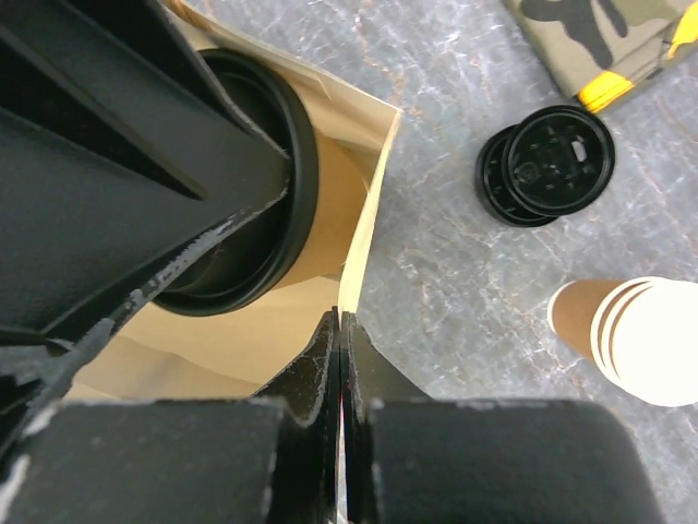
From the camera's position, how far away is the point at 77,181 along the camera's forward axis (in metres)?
0.069

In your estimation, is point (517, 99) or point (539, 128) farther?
point (517, 99)

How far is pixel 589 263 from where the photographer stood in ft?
1.340

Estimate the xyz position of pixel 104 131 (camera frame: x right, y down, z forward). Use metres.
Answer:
(-0.038, -0.021, 0.067)

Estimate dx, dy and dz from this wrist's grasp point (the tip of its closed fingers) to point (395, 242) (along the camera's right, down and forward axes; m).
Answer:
(0.047, -0.039, 0.249)

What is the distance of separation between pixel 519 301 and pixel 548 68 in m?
0.214

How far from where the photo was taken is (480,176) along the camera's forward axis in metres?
0.371

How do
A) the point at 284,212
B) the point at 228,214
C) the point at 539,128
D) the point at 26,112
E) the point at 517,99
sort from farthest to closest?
the point at 517,99
the point at 539,128
the point at 284,212
the point at 228,214
the point at 26,112

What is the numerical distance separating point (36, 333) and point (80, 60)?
4.3 cm

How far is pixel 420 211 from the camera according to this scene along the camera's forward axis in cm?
39.7

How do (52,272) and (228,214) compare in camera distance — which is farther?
(228,214)

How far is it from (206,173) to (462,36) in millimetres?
371

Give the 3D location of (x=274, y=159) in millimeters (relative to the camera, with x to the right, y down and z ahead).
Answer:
(-20, -28, 117)

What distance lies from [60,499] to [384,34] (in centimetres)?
42.0

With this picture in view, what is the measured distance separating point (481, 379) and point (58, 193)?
1.338 feet

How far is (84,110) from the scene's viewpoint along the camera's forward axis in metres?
0.061

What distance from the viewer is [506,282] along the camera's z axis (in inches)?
15.99

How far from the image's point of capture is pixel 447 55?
15.20 inches

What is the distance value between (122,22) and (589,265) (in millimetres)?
435

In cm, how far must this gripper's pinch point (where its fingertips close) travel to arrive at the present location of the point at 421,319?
26.8

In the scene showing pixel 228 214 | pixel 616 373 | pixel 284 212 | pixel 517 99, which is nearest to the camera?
pixel 228 214

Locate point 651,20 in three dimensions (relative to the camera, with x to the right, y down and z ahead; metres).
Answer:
(0.252, -0.200, 0.349)

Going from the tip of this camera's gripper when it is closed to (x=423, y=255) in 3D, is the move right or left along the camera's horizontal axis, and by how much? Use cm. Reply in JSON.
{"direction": "right", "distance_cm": 7.4}

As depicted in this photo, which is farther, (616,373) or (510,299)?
(510,299)

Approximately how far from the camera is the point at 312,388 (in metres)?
0.085

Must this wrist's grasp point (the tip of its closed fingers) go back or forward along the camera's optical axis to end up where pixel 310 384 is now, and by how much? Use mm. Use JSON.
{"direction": "back", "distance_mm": 63}

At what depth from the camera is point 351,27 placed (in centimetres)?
38.0
